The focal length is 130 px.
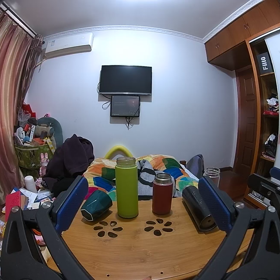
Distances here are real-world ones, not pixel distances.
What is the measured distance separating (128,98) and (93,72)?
27.12 inches

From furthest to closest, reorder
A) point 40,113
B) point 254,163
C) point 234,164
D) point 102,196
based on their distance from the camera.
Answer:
point 234,164 → point 40,113 → point 254,163 → point 102,196

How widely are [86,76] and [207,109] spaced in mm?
2014

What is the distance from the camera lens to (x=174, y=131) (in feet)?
6.476

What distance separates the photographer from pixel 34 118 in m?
1.545

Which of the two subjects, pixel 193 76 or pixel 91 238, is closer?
pixel 91 238

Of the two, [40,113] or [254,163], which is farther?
[40,113]

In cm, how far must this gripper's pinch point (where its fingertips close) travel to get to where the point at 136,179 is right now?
23.6

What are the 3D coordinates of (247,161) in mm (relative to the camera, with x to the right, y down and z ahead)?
(1932, 404, 1786)

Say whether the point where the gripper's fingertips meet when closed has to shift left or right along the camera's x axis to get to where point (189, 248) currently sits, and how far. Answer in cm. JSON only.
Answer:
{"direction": "right", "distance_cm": 10.3}

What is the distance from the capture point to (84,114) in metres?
1.776

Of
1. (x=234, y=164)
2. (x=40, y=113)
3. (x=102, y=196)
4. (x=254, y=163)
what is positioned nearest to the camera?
(x=102, y=196)

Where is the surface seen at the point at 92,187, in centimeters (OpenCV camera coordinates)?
(-27.3, 27.5, 69.4)

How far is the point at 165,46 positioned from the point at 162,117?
1234 millimetres

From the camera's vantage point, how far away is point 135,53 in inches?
68.14

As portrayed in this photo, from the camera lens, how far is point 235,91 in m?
2.025

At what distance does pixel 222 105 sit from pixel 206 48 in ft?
3.745

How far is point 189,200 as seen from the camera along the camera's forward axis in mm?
368

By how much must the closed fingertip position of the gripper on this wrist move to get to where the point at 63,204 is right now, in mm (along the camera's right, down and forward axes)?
(-60, 13, -53)

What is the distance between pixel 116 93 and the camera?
5.731ft

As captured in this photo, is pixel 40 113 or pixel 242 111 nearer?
pixel 40 113

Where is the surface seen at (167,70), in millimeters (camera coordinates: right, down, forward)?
(428, -1092, 1827)

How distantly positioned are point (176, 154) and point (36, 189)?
6.200 ft

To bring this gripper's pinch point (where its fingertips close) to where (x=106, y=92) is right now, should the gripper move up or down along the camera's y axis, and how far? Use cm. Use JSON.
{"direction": "up", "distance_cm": 68.5}

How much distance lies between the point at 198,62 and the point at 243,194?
2239mm

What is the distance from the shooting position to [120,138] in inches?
74.58

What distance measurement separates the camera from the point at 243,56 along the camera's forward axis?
1.275 metres
